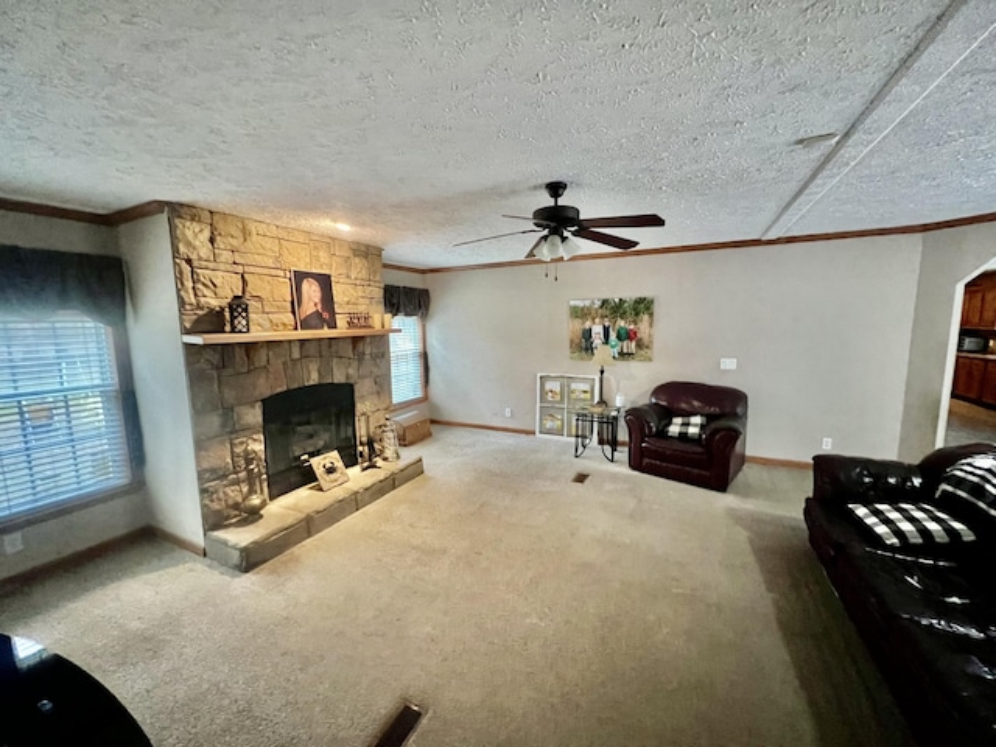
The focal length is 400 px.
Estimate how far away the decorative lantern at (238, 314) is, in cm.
287.7
